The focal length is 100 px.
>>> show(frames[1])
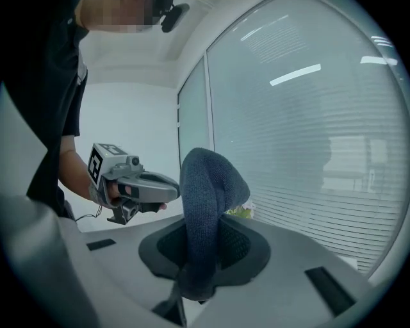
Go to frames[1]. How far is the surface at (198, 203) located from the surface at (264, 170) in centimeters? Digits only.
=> 46.7
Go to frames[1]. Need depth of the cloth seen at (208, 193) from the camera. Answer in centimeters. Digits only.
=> 8.3
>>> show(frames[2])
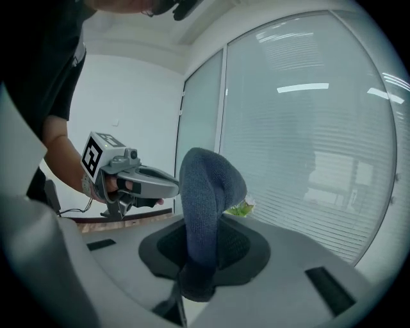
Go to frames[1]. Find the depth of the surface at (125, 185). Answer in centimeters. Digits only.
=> 13.0
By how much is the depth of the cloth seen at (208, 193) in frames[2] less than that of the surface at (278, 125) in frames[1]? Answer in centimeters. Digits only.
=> 27.5
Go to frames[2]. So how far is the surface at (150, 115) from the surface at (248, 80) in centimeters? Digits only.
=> 129.1
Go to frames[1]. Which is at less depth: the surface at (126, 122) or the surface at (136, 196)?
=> surface at (136, 196)
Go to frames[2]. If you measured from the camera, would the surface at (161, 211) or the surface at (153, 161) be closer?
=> surface at (153, 161)
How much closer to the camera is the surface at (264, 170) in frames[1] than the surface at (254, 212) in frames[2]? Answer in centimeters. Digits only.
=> 9.1
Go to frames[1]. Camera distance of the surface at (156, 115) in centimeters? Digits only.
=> 136.4
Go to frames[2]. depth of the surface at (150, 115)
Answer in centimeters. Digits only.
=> 120.6
